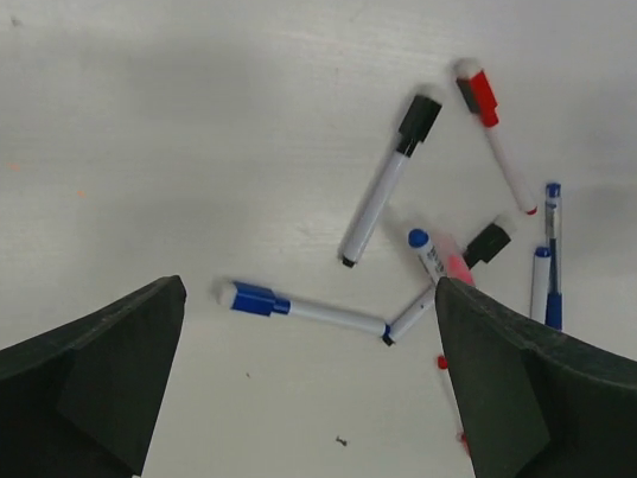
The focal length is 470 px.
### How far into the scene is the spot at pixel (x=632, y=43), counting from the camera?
Somewhere near 28.5 centimeters.

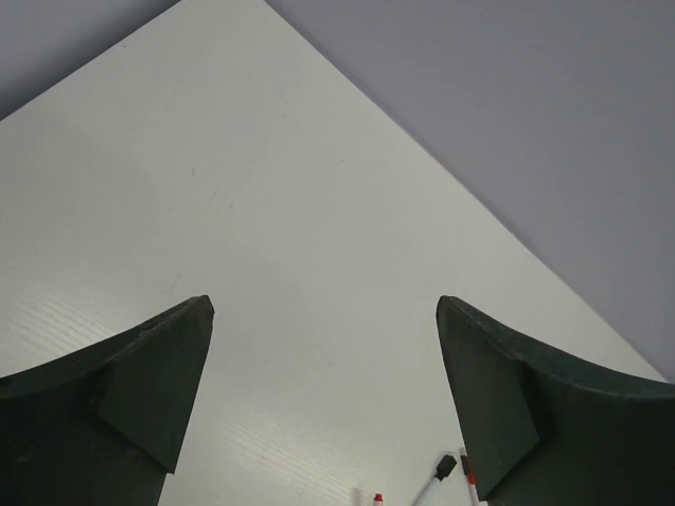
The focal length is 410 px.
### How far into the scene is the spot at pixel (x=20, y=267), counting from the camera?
Somewhere near 34.4 centimeters.

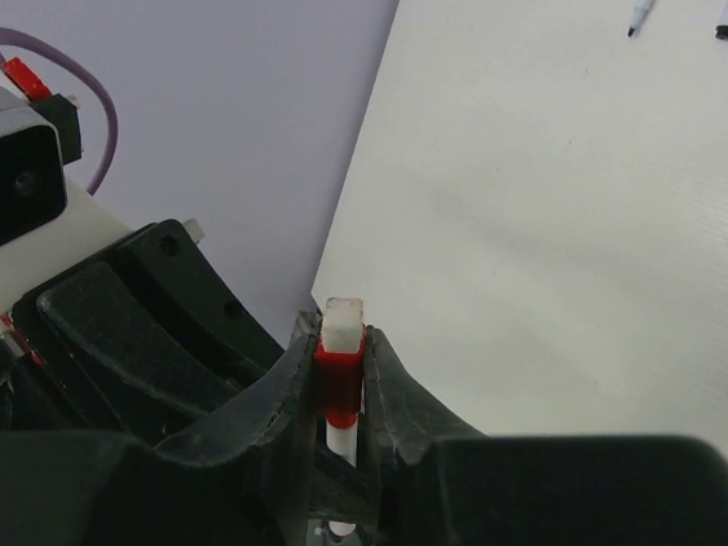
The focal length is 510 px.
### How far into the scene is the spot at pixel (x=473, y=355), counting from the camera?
Somewhere near 42.6 centimeters.

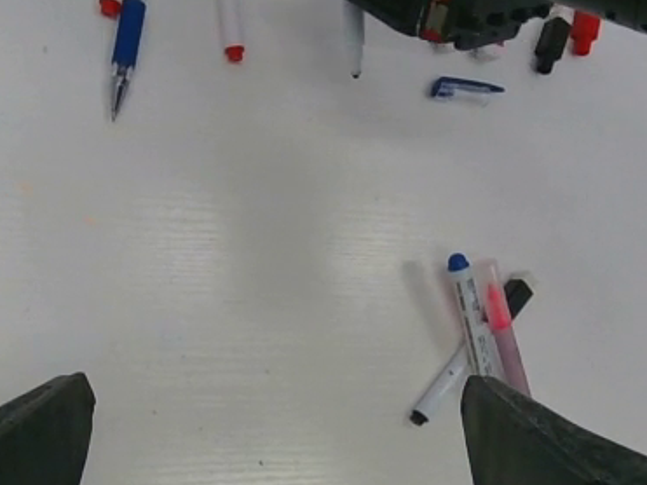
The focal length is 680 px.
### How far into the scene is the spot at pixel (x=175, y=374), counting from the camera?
Somewhere near 30.8 centimeters.

